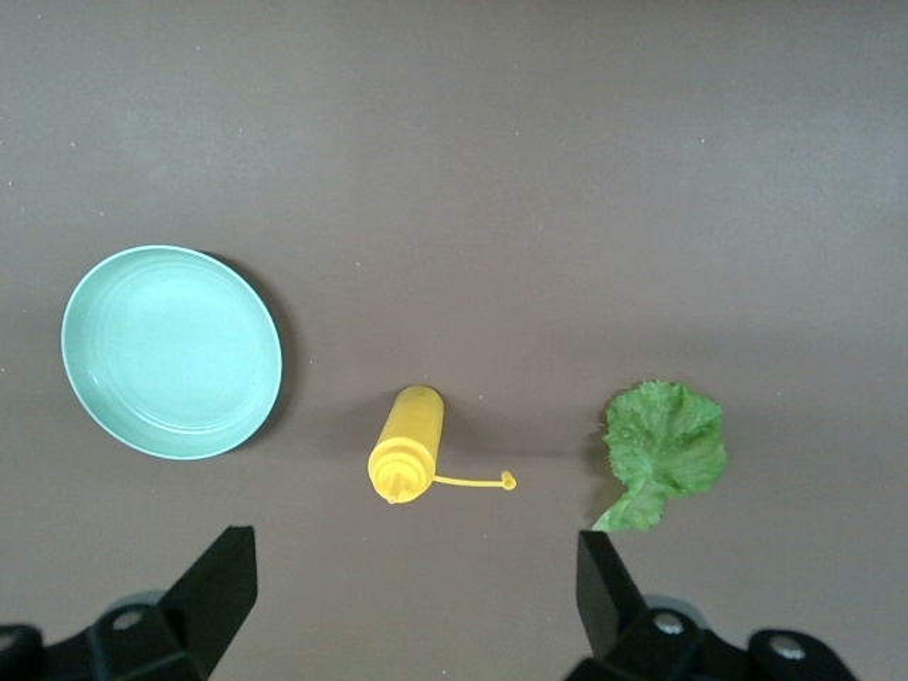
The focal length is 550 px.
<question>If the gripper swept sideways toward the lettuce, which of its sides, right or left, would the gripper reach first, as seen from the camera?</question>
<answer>left</answer>
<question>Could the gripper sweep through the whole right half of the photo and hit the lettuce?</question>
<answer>yes</answer>
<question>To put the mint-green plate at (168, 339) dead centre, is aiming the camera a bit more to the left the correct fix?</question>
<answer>yes</answer>
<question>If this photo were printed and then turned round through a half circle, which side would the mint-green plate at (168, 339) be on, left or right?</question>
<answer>right</answer>
